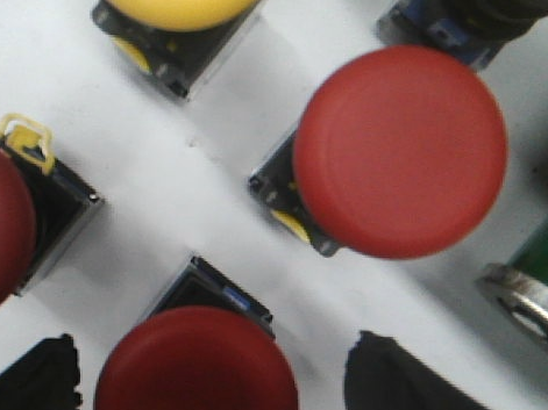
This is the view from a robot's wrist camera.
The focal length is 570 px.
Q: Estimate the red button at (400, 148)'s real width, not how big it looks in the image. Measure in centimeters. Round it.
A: About 4 cm, judging by the image.
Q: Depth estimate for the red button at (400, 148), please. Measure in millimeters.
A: Roughly 102 mm from the viewpoint.
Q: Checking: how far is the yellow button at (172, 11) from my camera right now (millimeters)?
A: Somewhere near 100 mm.
